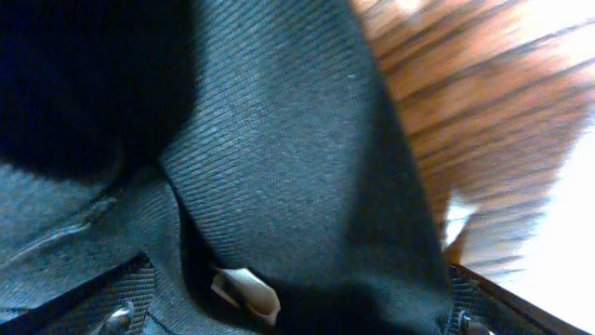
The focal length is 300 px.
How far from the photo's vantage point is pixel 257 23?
74 mm

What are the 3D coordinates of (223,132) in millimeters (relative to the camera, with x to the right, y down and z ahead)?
(-21, -10, 86)

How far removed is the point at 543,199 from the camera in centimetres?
7.5

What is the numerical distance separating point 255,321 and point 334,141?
0.079 meters

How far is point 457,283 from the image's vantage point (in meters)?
0.087

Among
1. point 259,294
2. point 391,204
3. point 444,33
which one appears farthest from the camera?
point 259,294

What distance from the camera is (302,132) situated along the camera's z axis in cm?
8.4

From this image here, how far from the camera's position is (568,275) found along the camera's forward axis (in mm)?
81

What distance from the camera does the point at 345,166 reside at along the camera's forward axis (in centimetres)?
8.6

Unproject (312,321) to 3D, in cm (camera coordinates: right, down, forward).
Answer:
(0.5, 5.9, 11.6)

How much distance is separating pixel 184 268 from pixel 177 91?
6.2cm

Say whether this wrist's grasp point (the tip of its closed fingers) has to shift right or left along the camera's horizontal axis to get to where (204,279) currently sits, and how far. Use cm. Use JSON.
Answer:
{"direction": "left", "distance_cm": 3.5}

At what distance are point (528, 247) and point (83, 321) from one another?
0.366ft

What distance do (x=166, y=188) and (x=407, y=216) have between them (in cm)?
7.7

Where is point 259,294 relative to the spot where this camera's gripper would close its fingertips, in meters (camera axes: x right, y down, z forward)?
(-0.014, 0.014, 0.018)

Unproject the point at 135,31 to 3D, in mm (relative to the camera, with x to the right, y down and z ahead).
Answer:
(-45, -38, 82)

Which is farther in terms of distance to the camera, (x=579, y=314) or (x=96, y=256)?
(x=96, y=256)

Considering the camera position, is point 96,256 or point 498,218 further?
point 96,256

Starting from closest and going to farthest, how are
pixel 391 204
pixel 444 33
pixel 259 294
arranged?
pixel 444 33, pixel 391 204, pixel 259 294

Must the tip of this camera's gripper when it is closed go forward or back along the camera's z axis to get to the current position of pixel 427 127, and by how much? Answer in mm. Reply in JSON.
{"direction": "back", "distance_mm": 17}

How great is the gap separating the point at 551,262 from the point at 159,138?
11.8 cm

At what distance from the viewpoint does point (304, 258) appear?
3.96 inches

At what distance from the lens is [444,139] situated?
0.255 feet

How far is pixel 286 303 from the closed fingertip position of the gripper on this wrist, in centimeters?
2.6

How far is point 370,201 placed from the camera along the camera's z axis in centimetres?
8.9

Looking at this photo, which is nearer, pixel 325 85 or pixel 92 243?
pixel 325 85

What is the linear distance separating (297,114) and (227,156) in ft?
0.079
